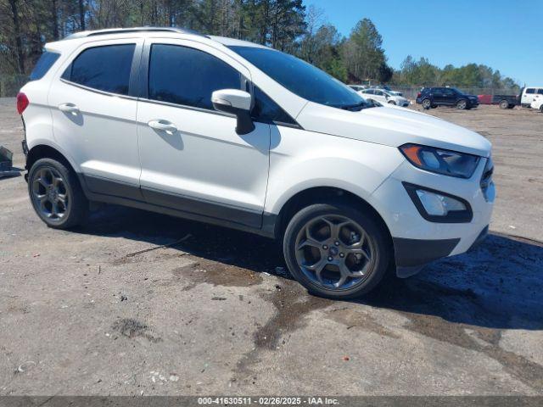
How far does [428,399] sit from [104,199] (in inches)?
138

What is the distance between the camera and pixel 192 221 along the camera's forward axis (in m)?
5.69

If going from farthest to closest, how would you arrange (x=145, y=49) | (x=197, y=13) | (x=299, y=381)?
(x=197, y=13) > (x=145, y=49) > (x=299, y=381)

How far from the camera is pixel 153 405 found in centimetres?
260

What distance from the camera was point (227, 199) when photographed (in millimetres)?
4113

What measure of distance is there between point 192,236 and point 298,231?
1.72 m

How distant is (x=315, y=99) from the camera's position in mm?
4062

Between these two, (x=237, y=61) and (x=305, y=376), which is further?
(x=237, y=61)

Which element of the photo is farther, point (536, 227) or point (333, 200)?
point (536, 227)

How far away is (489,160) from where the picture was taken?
387 cm

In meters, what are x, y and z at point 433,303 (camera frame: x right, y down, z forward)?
(1.29, 0.81, 3.90)

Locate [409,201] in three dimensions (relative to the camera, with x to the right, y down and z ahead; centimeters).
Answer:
(98, -2, 347)

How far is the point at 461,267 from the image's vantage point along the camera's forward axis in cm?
472

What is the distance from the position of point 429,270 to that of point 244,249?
1.80 meters

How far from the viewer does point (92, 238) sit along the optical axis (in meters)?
5.11

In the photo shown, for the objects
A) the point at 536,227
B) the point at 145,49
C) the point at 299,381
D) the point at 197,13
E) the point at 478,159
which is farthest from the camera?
the point at 197,13

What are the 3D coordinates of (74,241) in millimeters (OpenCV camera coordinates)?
(-2036, 390, 5020)

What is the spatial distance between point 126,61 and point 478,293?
3.80 metres

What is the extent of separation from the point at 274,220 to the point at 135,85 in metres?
1.85

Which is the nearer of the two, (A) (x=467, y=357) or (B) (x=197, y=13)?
(A) (x=467, y=357)

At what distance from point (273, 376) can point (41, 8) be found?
180ft

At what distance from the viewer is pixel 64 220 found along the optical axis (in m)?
5.16

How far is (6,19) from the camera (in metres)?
46.4
